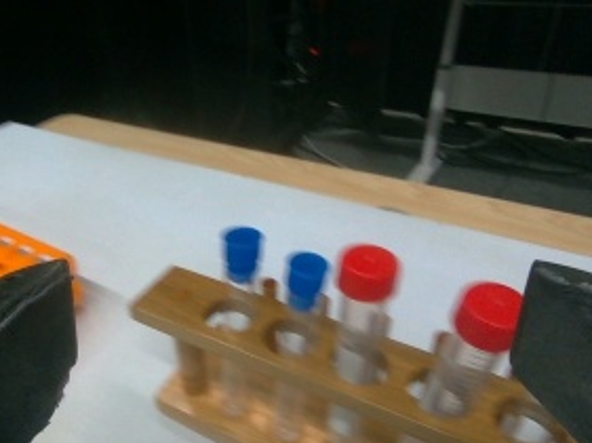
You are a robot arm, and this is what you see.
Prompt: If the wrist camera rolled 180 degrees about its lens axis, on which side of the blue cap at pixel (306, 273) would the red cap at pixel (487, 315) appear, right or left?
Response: Left

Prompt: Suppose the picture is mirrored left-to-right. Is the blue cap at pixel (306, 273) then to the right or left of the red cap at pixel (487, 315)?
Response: Right

